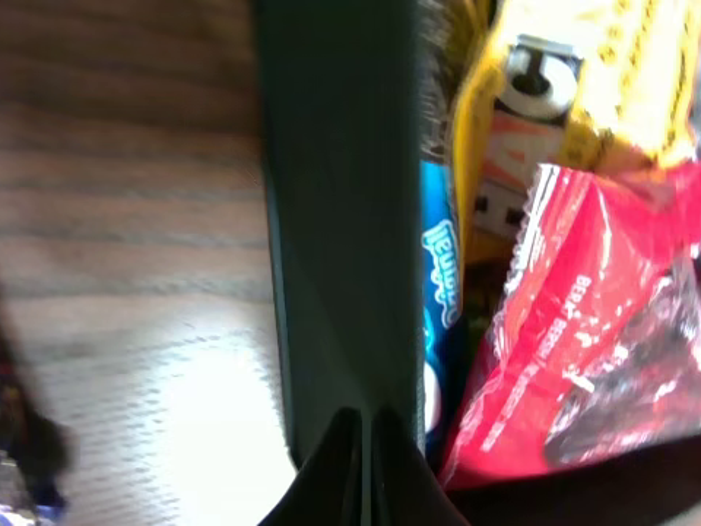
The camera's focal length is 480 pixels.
Ranking the spot at pixel (101,200) and the spot at pixel (219,491) by distance from the camera, which comes out farther?
spot at pixel (219,491)

Guess how far the spot at pixel (83,101) is from the lens. Use mm.
122

i need the depth for the spot at pixel (194,212)
Use mm.
140

What is the depth value of the spot at pixel (75,95)? Use mm.
121

camera to the spot at pixel (136,183) distance pls
Use mm.
132

Estimate the distance between the camera and the spot at pixel (211,221). Use mm.
142

